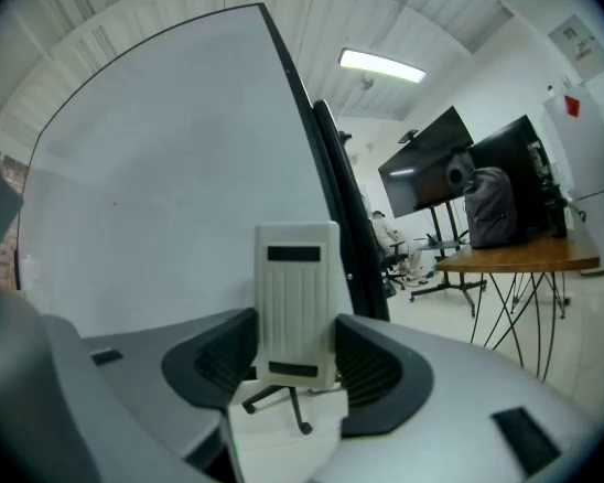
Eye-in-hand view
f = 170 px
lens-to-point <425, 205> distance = 1.479 m
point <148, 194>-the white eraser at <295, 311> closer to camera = The white eraser at <295, 311>
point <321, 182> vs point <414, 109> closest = Point <321, 182>
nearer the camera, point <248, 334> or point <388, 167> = Point <248, 334>
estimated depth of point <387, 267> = 2.456 m
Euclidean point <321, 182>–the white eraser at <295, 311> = 0.149 m
